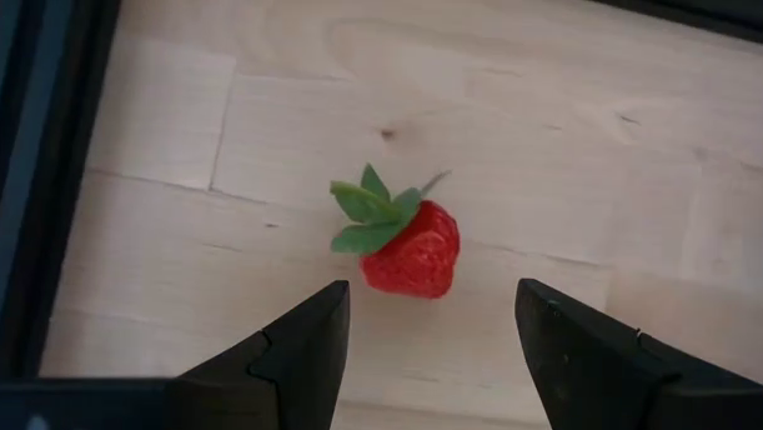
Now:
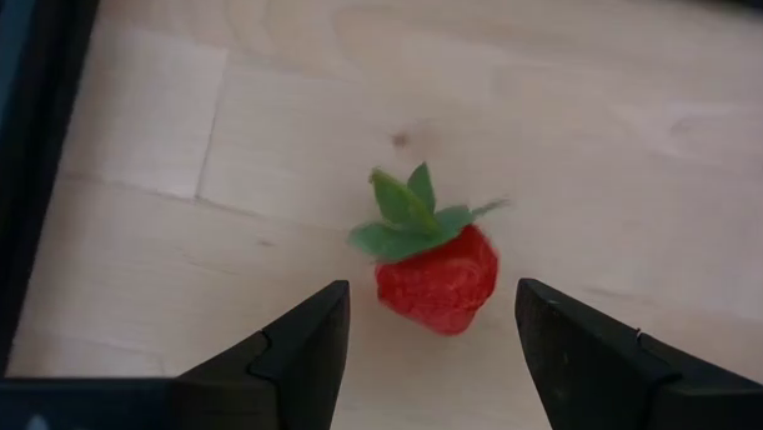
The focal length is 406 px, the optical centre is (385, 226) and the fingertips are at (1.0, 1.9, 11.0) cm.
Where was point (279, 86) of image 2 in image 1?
[281, 89]
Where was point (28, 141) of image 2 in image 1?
[60, 143]
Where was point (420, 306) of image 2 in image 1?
[401, 280]
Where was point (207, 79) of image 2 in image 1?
[217, 84]
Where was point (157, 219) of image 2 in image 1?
[175, 208]
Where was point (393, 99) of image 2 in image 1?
[381, 99]
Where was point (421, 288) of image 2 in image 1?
[399, 265]
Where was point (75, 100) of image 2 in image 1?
[98, 106]
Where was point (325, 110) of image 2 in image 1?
[321, 110]
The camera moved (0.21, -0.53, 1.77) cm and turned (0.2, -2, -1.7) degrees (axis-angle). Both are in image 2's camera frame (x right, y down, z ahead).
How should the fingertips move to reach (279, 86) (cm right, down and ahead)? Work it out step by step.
Match in image 1: (281, 89)
Lens distortion: small
With the camera's turn undone = (281, 89) rotated by (-0.2, 2, 1.7) degrees = (300, 89)
Disparity in x = 300 − 279 = 21 px
Pixels from centre = 300 − 385 = -85 px
Depth = (focal length × move right − pixels from centre × move ahead) ÷ disparity = (406 × 0.21 − (-85) × 1.77) ÷ 21 = (85.26 − (-150.45)) ÷ 21 = 235.71 ÷ 21 = 11.2 cm
Right of the camera = (x − centre x) × depth ÷ focal length = (279 − 385) × 11.2 ÷ 406 = -2.9 cm
Down from the camera = (y − centre y) × depth ÷ focal length = (86 − 226) × 11.2 ÷ 406 = -3.9 cm
From the fingertips = (right, down, depth) − fingertips = (-2.9, -3.9, 11.2) − (1.0, 1.9, 11.0) = (-3.9, -5.8, 0.2) cm
Between the fingers? no
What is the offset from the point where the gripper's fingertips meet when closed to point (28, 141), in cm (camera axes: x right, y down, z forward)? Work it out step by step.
Match in image 1: (60, 143)
Lens distortion: small
With the camera's turn undone = (60, 143) rotated by (-0.2, 2, 1.7) degrees = (85, 138)
Disparity in x = 85 − 28 = 57 px
Pixels from centre = 85 − 385 = -300 px
Depth = (focal length × move right − pixels from centre × move ahead) ÷ disparity = (406 × 0.21 − (-300) × 1.77) ÷ 57 = (85.26 − (-531)) ÷ 57 = 616.26 ÷ 57 = 10.8 cm
Right of the camera ≈ -9.7 cm
Down from the camera ≈ -2.3 cm
From the fingertips = (right, down, depth) − fingertips = (-9.7, -2.3, 10.8) − (1.0, 1.9, 11.0) = (-10.7, -4.2, -0.2) cm
Between the fingers? no
